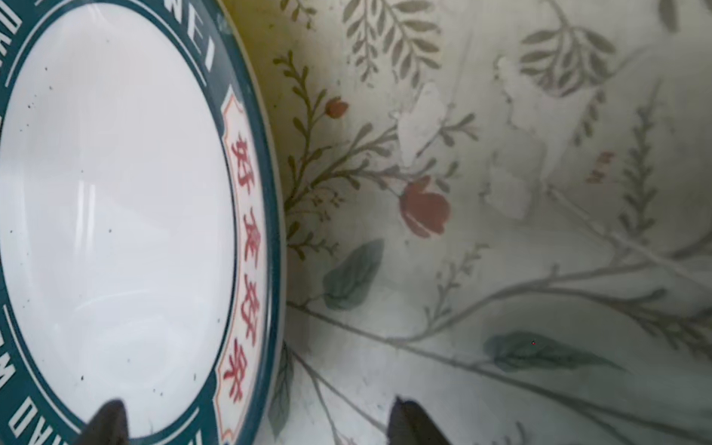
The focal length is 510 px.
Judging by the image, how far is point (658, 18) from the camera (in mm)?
98

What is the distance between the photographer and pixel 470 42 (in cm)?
11.3

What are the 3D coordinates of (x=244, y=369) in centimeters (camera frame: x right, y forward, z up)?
(-2.9, 13.0, -3.4)

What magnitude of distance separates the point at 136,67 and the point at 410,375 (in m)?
0.12

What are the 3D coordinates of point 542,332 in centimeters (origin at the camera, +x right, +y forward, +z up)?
(3.6, 11.6, -2.0)

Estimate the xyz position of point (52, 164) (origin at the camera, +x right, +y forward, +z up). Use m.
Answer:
(-0.123, 0.186, 0.021)

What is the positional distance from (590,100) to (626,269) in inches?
1.19

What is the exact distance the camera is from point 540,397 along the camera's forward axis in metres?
0.12

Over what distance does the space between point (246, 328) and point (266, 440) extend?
44mm

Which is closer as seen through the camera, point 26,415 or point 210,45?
point 210,45

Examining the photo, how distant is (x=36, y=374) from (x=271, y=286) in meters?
0.15

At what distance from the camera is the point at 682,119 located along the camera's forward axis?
0.10 metres

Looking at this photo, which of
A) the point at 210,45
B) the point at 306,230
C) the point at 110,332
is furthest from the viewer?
the point at 110,332

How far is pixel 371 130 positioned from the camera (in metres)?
0.13

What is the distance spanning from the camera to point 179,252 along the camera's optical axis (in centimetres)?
15.9

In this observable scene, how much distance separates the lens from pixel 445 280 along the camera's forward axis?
4.90 inches

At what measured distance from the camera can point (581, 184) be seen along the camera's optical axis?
0.355 feet

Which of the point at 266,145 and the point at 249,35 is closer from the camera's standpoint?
the point at 266,145

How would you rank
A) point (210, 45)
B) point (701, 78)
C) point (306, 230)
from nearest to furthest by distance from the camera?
point (701, 78) → point (210, 45) → point (306, 230)

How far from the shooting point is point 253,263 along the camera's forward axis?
0.12 metres

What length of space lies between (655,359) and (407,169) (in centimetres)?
5.6

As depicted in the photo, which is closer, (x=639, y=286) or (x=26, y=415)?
(x=639, y=286)
